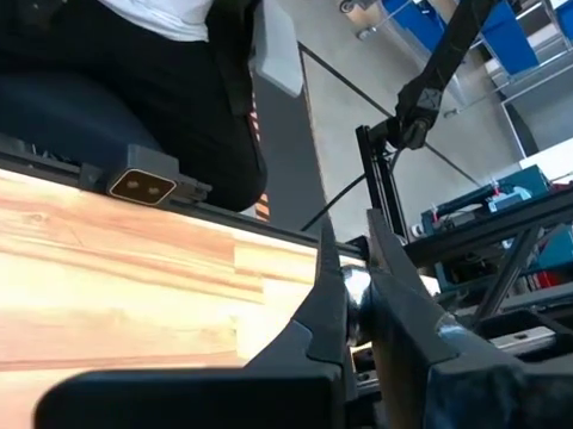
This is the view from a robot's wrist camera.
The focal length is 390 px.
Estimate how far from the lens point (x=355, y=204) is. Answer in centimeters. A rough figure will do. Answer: 206
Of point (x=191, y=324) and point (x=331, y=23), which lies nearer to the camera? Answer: point (x=191, y=324)
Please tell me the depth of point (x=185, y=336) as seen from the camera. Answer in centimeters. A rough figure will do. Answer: 35
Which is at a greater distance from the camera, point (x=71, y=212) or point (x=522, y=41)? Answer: point (x=522, y=41)
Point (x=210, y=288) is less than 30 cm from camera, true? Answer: no
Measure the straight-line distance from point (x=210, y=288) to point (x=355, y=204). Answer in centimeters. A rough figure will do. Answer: 174
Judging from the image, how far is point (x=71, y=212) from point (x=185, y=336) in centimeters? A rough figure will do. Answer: 14
